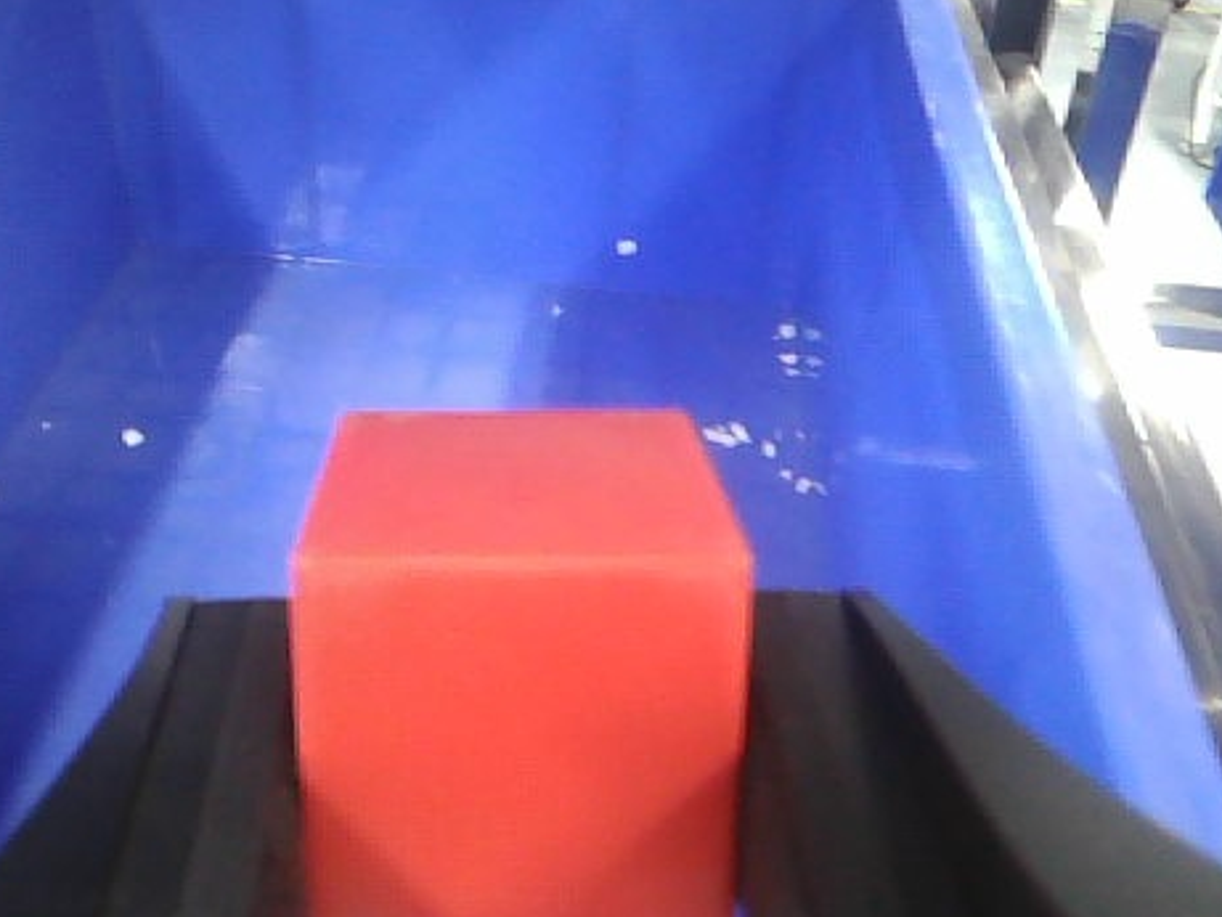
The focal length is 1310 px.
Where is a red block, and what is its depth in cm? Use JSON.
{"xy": [523, 677], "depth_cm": 9.9}
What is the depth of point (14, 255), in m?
0.50
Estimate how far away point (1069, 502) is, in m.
0.26
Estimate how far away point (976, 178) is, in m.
0.36
